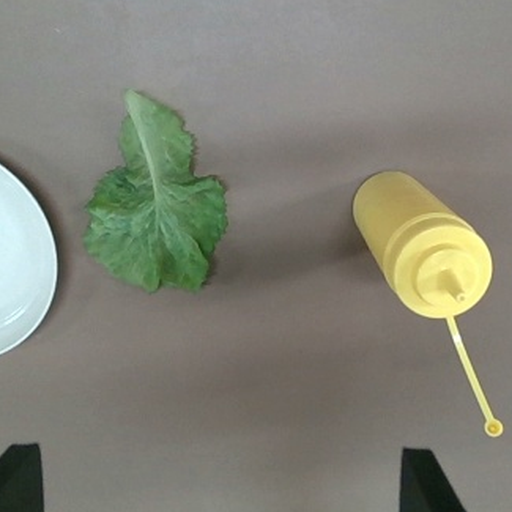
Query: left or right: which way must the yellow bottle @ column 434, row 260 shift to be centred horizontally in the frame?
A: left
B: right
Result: A
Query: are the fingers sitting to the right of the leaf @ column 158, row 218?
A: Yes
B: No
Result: A
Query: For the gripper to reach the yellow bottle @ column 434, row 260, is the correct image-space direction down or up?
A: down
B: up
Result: B
